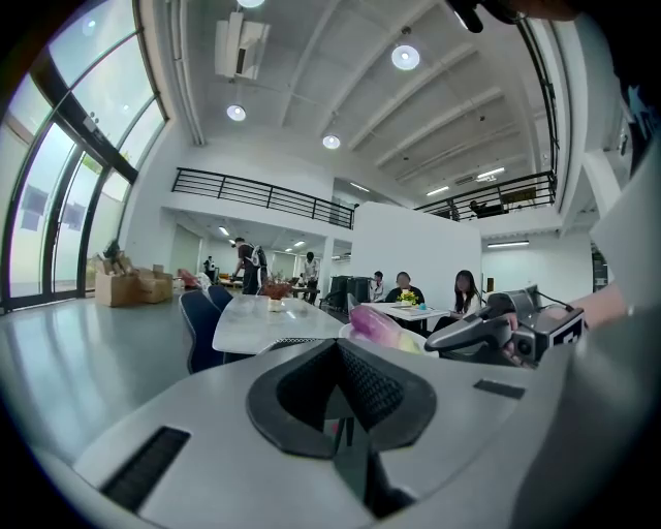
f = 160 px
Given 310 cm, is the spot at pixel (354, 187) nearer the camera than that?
no
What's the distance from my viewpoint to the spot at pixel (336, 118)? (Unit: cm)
409.7 cm
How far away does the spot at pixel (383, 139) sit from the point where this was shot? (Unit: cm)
471.4 cm
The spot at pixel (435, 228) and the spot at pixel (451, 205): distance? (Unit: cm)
226.5 cm
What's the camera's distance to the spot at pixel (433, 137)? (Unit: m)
3.996 m
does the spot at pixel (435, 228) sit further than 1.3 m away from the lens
yes
